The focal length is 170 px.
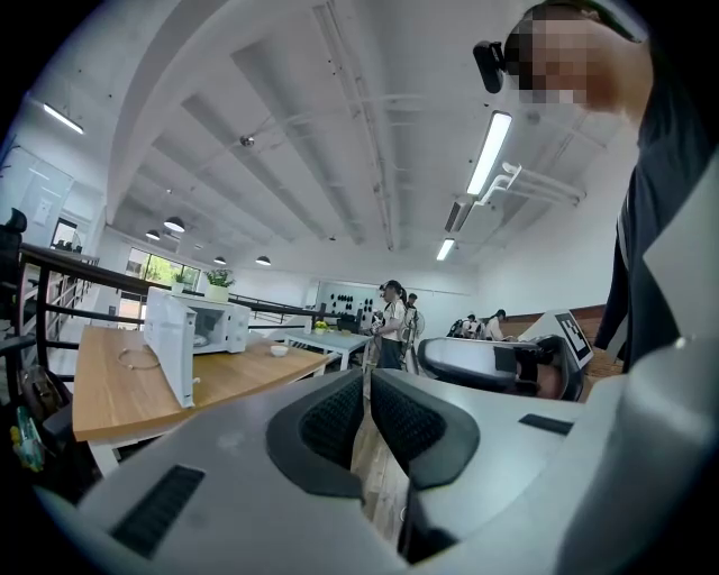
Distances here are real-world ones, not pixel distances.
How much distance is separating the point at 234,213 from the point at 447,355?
6.123 meters

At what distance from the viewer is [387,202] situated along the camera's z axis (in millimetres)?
3195

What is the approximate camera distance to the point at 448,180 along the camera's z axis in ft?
7.879

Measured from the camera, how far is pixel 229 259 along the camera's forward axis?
19.625ft

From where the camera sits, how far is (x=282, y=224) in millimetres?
5029

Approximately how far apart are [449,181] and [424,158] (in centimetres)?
63.6

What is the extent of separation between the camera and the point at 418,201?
317.8 cm

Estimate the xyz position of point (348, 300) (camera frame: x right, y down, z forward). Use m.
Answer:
(-0.471, 0.514, 5.956)

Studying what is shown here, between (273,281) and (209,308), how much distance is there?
5.927 metres

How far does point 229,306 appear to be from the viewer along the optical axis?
28.40 inches

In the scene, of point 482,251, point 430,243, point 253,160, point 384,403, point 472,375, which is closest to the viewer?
point 384,403

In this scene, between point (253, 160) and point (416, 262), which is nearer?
point (253, 160)

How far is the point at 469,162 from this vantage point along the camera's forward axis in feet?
6.281

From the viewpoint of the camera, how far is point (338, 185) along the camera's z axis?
3.216 metres

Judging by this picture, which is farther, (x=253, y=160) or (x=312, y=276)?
(x=312, y=276)

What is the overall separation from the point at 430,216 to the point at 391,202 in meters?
0.999

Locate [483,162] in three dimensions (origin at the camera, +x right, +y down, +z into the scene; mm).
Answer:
(1294, -1322, 1341)

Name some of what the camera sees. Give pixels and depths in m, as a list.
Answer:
- microwave (215,327): 0.695 m
